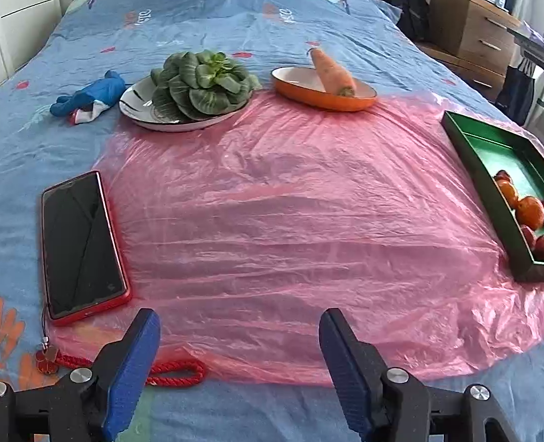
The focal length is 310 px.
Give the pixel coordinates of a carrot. (x=333, y=72)
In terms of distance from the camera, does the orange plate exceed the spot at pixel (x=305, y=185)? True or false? True.
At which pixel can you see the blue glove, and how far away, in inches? (x=90, y=100), 13.6 inches
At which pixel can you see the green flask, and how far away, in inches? Can't see any green flask.
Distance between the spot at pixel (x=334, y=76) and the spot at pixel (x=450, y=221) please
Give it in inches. 11.1
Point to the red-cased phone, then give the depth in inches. (x=83, y=240), 9.2 inches
